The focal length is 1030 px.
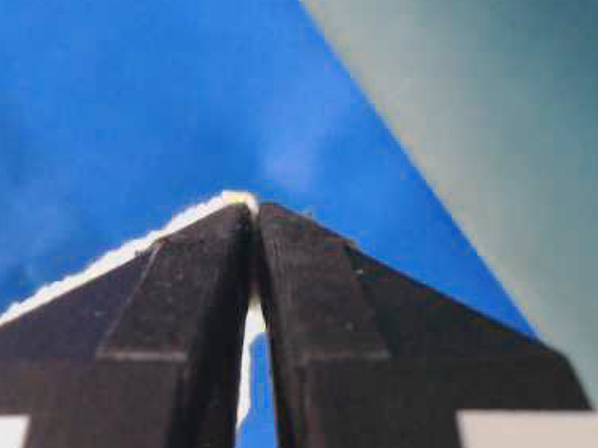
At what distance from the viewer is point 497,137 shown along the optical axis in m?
0.330

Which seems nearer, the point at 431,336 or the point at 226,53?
the point at 431,336

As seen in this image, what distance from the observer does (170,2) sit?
359 millimetres

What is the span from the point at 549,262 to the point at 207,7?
5.70 inches

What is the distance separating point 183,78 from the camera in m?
0.347

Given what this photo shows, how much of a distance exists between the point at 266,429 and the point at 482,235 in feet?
0.299

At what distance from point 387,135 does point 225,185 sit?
5.6 centimetres

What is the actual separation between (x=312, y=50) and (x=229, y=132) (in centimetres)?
4.3

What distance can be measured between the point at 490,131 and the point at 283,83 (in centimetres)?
7.1

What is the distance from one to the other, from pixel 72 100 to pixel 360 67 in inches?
3.83

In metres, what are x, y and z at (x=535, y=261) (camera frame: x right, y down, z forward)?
(0.073, 0.011, 0.322)

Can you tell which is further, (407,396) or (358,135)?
(358,135)

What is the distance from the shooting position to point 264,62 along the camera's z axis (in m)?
0.351

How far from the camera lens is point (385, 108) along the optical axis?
34.4cm

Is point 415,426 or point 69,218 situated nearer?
point 415,426

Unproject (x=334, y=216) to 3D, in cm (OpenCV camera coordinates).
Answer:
(1.1, -0.2, 33.0)

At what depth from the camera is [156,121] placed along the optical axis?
0.341 m

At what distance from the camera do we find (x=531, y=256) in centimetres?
32.2

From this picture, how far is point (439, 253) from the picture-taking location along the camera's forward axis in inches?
12.88

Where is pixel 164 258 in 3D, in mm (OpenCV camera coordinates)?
(-16, 4, 122)

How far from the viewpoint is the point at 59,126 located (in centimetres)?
33.8
